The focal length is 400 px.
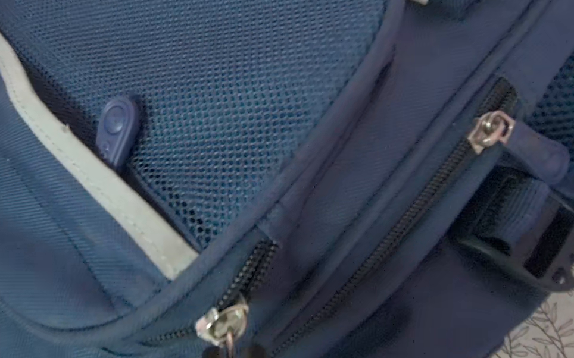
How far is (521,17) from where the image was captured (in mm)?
124

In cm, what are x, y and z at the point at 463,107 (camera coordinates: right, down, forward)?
(5.0, -2.0, 12.1)

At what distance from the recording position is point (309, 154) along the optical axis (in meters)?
0.102

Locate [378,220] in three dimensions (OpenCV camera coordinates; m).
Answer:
(0.026, 0.011, 0.122)

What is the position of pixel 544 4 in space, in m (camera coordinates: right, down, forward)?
(0.075, -0.049, 0.125)

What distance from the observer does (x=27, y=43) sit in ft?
0.464

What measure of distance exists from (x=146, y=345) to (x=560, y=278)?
0.428 ft

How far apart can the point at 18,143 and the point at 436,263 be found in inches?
5.92

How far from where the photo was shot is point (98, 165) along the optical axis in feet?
0.374

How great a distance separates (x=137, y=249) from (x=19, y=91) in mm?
80

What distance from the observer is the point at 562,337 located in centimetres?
18.9

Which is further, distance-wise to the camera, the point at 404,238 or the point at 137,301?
the point at 404,238

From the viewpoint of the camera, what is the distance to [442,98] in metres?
0.120

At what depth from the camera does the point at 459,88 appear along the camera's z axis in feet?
0.398

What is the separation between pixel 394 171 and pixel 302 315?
0.155 feet

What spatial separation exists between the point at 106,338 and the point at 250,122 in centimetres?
6.6

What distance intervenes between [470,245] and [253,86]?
8.9cm

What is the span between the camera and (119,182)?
11.0cm

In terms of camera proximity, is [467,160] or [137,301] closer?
[137,301]

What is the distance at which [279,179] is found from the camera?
0.331 feet
